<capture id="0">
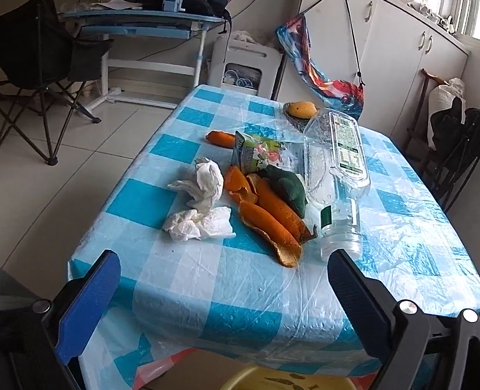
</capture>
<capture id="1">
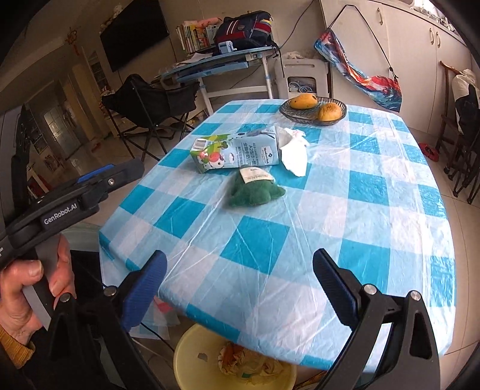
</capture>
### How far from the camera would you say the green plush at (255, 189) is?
Seen from the camera, the green plush at (255, 189) lies at a depth of 7.6 in.

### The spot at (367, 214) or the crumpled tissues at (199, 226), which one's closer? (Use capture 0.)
The nearer to the camera, of the crumpled tissues at (199, 226) and the spot at (367, 214), is the crumpled tissues at (199, 226).

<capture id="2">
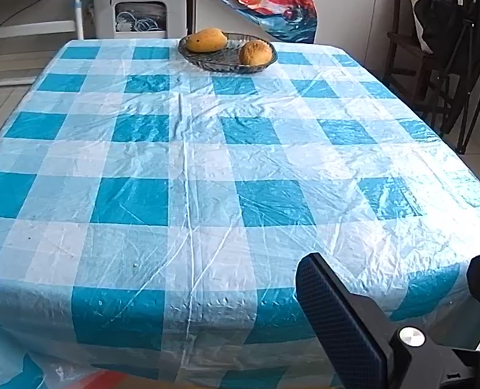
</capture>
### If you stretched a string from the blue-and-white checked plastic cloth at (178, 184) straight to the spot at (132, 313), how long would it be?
Measured point to point, the blue-and-white checked plastic cloth at (178, 184) and the spot at (132, 313) are 4.7 in apart.

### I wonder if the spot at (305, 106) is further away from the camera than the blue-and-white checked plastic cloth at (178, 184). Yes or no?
yes

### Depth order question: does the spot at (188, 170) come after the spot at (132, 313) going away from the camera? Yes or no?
yes

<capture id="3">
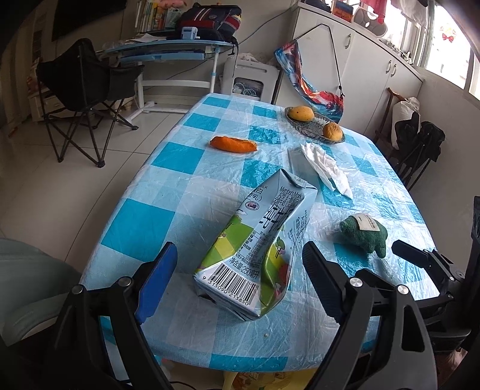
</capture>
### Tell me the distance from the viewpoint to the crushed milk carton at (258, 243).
Seen from the camera, the crushed milk carton at (258, 243) lies at a depth of 4.5 in.

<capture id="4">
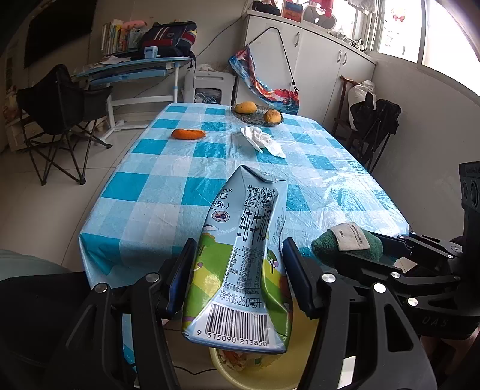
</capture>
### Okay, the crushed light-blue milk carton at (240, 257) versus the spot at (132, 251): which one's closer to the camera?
Of the two, the crushed light-blue milk carton at (240, 257) and the spot at (132, 251), the one nearest the camera is the crushed light-blue milk carton at (240, 257).

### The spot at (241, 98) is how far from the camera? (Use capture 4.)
The spot at (241, 98) has a depth from the camera of 48.1 in.

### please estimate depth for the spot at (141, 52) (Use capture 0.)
Along the camera's viewing axis, the spot at (141, 52) is 52.3 in out.

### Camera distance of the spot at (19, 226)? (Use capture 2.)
The spot at (19, 226) sits 8.8 in from the camera.

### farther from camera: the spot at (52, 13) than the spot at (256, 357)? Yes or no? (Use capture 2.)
yes

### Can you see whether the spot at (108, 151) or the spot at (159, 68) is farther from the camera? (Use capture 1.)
Between the spot at (108, 151) and the spot at (159, 68), the object deeper in the scene is the spot at (108, 151).

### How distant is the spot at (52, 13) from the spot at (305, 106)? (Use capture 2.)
A string stretched from the spot at (305, 106) to the spot at (52, 13) would measure 53.9 in.

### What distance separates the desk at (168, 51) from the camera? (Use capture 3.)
The desk at (168, 51) appears at a camera distance of 30.0 in.

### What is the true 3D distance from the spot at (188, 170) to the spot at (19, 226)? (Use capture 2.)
distance from the spot at (188, 170) to the spot at (19, 226) is roughly 5.6 in

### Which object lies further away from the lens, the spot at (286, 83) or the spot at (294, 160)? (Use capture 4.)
Between the spot at (286, 83) and the spot at (294, 160), the greater distance from the camera belongs to the spot at (286, 83).

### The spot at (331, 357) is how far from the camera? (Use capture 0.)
In camera coordinates, the spot at (331, 357) has a depth of 8.7 in.

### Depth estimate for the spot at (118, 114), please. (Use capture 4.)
The range from the camera to the spot at (118, 114) is 51.7 in.

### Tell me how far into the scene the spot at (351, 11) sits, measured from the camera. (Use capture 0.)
The range from the camera to the spot at (351, 11) is 38.6 in.

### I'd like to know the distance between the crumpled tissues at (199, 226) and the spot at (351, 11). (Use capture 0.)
As the crow flies, the crumpled tissues at (199, 226) to the spot at (351, 11) is 53.9 in.

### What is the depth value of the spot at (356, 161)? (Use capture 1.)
The spot at (356, 161) is at a depth of 8.7 in.

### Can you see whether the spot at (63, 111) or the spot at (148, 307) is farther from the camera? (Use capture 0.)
Of the pair the spot at (63, 111) and the spot at (148, 307), the one farther out is the spot at (63, 111).

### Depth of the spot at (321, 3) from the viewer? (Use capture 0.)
Judging by eye, the spot at (321, 3) is 38.5 in from the camera.

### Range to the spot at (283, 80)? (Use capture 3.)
The distance between the camera and the spot at (283, 80) comes out to 40.0 in.

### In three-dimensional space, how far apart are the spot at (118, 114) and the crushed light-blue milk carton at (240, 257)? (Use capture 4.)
A straight line from the spot at (118, 114) to the crushed light-blue milk carton at (240, 257) would be 71.8 in long.

